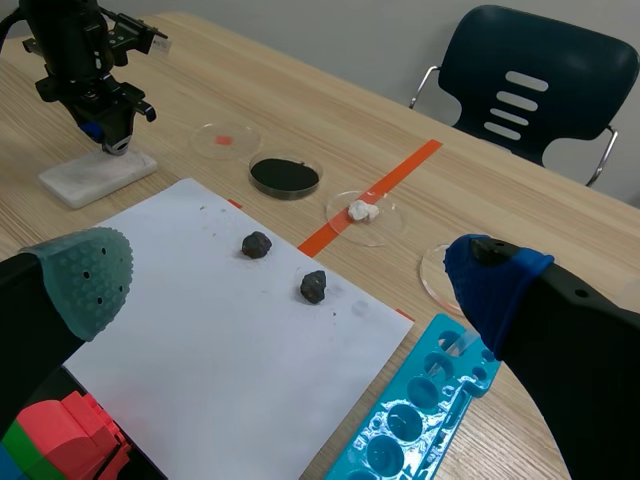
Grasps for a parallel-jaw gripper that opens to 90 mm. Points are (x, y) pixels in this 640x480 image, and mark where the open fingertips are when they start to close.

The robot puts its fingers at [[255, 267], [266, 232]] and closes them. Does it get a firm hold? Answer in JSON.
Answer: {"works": true}

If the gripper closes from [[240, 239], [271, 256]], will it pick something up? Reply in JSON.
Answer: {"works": true}

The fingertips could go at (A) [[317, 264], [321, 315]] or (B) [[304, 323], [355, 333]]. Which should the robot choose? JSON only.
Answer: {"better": "A", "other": "misses"}

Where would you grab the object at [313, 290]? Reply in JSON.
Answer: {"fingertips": [[289, 285], [337, 293]]}

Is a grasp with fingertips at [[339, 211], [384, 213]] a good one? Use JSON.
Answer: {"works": true}

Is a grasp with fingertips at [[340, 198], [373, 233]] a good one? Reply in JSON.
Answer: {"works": true}

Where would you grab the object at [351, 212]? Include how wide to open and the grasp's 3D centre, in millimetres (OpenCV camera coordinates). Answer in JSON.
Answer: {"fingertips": [[332, 219], [391, 209]], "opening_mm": 76, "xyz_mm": [41, -27, 448]}

